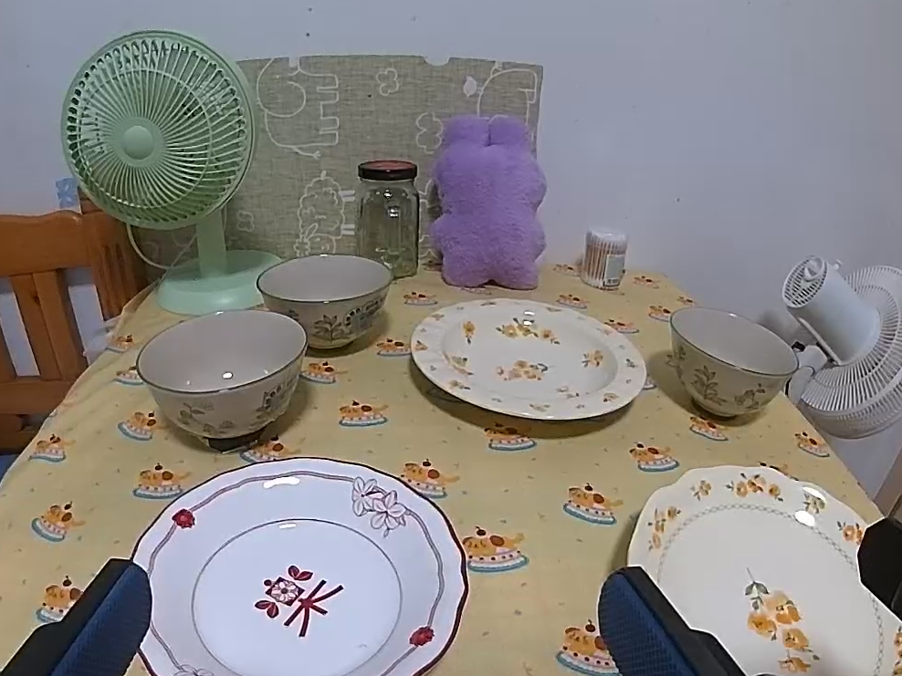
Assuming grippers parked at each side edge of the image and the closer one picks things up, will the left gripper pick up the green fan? Yes
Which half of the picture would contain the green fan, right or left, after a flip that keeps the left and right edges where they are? Left
